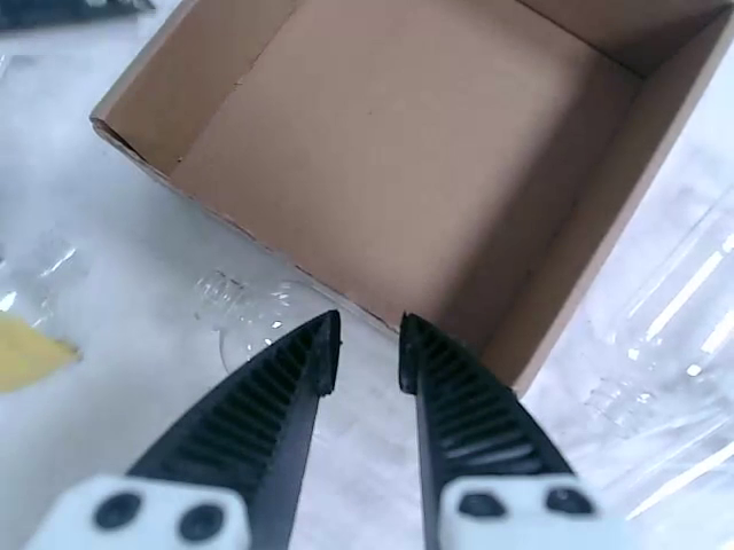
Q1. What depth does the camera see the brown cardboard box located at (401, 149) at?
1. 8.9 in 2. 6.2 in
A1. 1

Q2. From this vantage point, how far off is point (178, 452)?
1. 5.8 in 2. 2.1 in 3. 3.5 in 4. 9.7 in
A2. 3

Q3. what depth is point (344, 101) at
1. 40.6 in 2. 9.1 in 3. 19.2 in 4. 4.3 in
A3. 2

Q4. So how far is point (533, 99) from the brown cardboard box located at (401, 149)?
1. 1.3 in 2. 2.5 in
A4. 2

